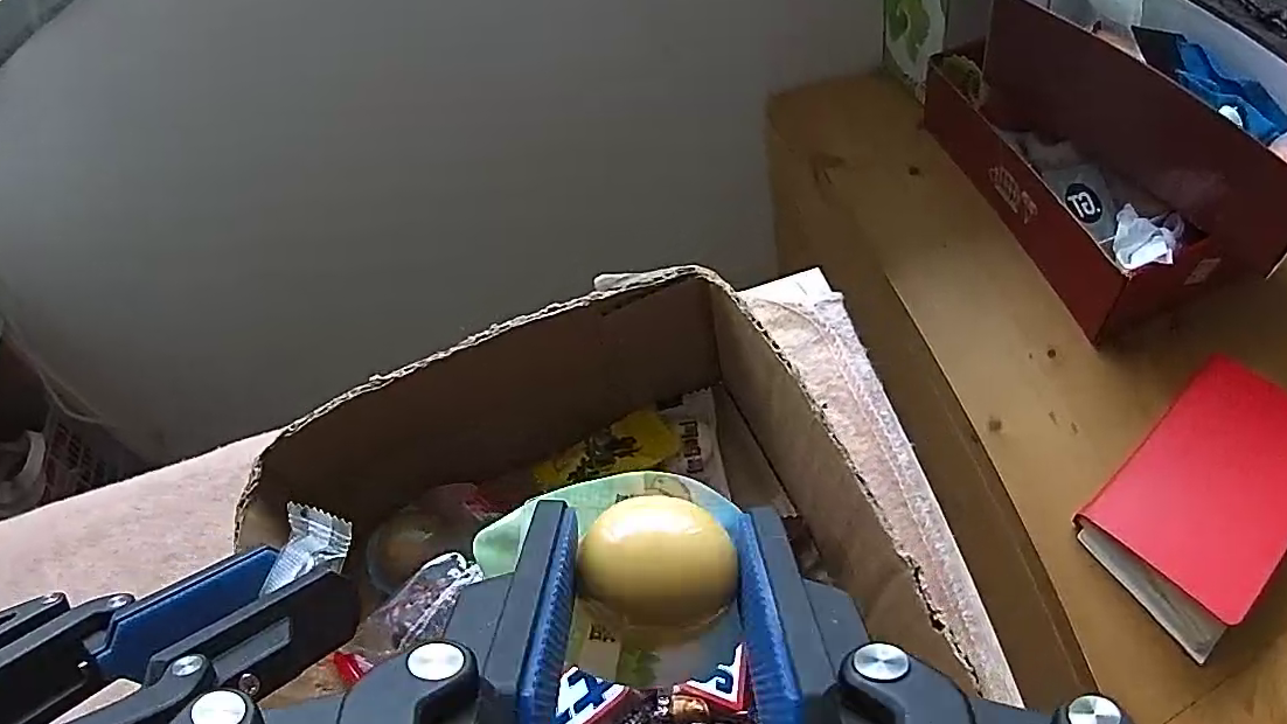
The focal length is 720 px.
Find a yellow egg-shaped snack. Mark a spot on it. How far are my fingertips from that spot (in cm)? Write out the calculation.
Where the fingertips would meet: pixel (653, 541), depth ~ 12.9 cm
Yellow egg-shaped snack: pixel (659, 562), depth ~ 10.9 cm
Ahead = object depth - fingertip depth = 10.9 - 12.9 = -2.0 cm
Right of the fingertips ~ 0.1 cm
Down from the fingertips ~ -0.2 cm
Straight-line distance = sqrt(ahead**2 + right**2 + down**2) = sqrt((-2.0)**2 + 0.1**2 + (-0.2)**2) = 2.0 cm
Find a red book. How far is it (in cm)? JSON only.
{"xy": [1211, 499], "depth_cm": 37.7}
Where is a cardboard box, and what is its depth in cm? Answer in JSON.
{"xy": [1087, 92], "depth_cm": 47.6}
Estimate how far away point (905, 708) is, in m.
0.069
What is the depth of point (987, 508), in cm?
49.2
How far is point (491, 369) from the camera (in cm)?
22.2
